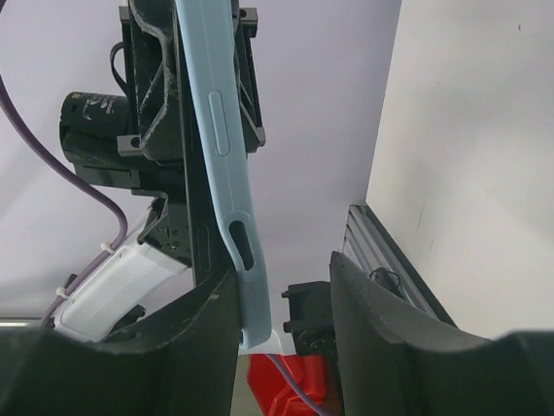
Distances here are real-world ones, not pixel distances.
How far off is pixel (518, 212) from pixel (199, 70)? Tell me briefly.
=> About 288 millimetres apart.
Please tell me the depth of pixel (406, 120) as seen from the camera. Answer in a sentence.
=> It's roughly 517 millimetres from the lens.
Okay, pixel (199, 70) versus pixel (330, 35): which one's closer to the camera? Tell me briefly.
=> Should be pixel (199, 70).
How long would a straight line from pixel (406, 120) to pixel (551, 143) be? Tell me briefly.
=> About 266 millimetres, straight-line.
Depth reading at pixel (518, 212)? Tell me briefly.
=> About 290 millimetres from the camera.
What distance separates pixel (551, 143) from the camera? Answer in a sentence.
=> I'd estimate 262 millimetres.
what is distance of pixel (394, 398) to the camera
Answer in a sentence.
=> Its depth is about 57 millimetres.
